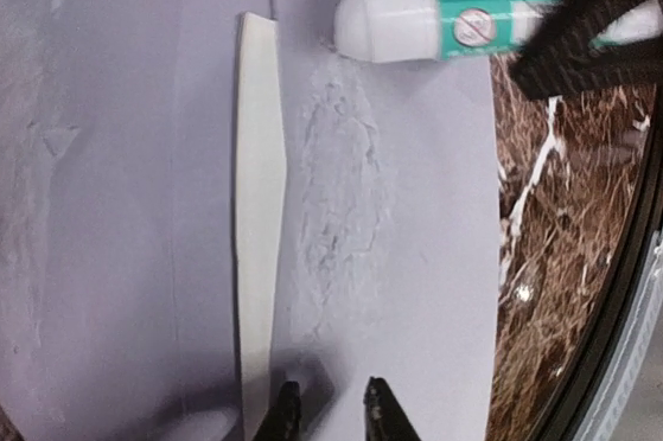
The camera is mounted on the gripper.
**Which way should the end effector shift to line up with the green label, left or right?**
Right.

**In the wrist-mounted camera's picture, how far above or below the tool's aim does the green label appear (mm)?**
90 millimetres up.

